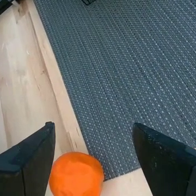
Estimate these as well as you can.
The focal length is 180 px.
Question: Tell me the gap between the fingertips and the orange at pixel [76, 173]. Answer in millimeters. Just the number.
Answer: 131

